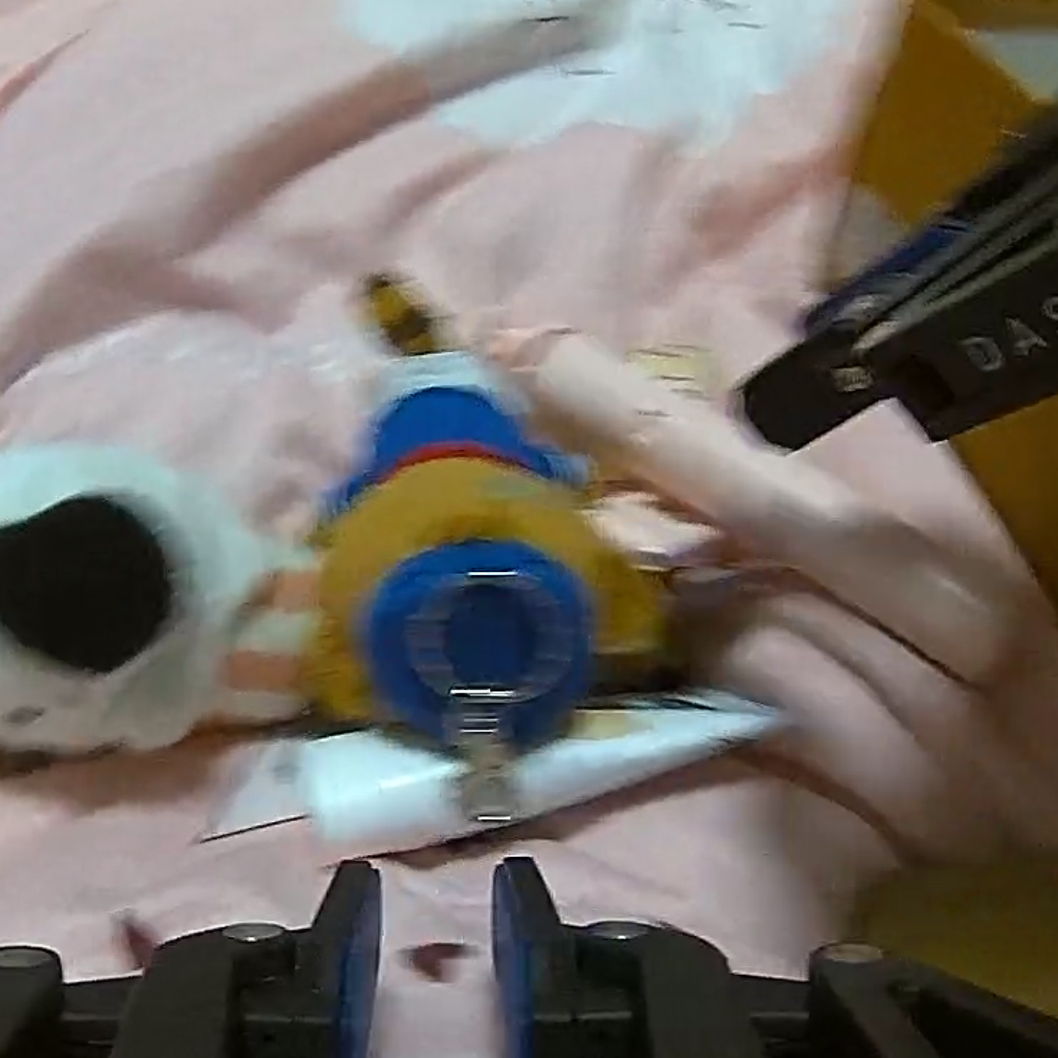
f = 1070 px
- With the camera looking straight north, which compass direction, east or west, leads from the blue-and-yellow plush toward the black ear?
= west
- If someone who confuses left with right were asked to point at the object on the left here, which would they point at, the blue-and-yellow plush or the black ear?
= the blue-and-yellow plush
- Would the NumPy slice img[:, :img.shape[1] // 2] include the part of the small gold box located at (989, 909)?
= no
